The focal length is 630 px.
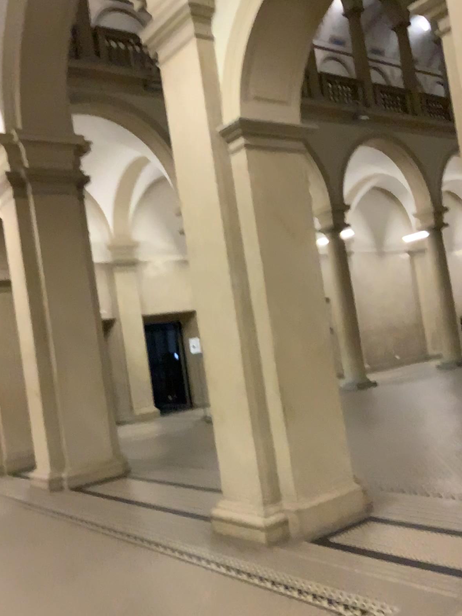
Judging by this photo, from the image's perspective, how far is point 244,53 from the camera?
4765 mm

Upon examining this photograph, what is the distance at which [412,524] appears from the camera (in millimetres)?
4698

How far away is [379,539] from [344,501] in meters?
0.46

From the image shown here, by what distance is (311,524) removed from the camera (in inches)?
187

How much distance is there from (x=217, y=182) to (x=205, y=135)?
389 millimetres

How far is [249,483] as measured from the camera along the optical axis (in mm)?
4833

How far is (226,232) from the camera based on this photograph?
494 centimetres

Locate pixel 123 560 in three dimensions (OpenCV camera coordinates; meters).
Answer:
(-0.83, 1.94, 4.80)

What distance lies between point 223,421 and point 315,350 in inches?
35.8

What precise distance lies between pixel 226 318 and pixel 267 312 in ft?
1.05

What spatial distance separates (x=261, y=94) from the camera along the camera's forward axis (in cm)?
491

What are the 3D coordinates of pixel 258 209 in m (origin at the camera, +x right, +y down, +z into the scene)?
(0.22, -0.77, 4.93)

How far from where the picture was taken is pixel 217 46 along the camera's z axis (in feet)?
16.0

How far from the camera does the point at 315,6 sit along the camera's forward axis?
15.7ft

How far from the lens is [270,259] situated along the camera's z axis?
4892 mm

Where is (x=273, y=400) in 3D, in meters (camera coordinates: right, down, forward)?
(0.32, 0.70, 4.76)
